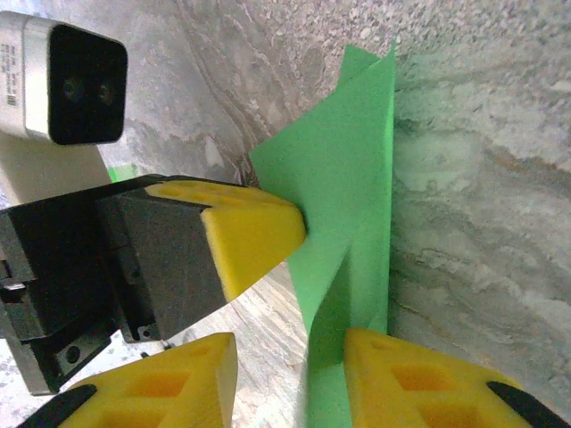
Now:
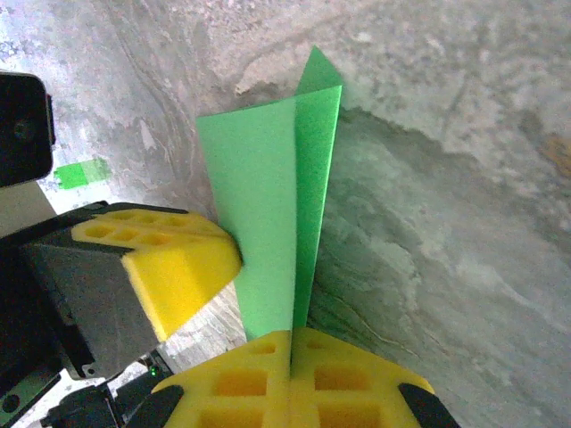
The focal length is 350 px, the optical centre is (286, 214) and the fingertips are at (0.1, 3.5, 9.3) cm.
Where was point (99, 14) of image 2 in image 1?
[171, 29]
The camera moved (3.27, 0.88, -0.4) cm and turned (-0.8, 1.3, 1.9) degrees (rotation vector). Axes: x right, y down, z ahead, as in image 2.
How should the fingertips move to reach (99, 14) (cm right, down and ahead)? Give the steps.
Same point in image 1: (171, 29)
Lens distortion: small
With the camera's turn undone = (171, 29) rotated by (0.8, -1.3, -1.9) degrees = (155, 25)
Disparity in x = 155 - 99 = 56 px
Pixels from centre = 155 - 286 = -131 px
Depth = (focal length * move right - pixels from centre * move ahead) / disparity = (350 * 3.27 - (-131) * (-0.4)) / 56 = (1144.5 - 52.4) / 56 = 1092.1 / 56 = 19.5 cm
Right of the camera ≈ -10.6 cm
Down from the camera ≈ -11.3 cm
From the fingertips = (right, down, depth) - fingertips = (-10.6, -11.3, 19.5) - (0.1, 3.5, 9.3) = (-10.7, -14.8, 10.2) cm
Between the fingers? no
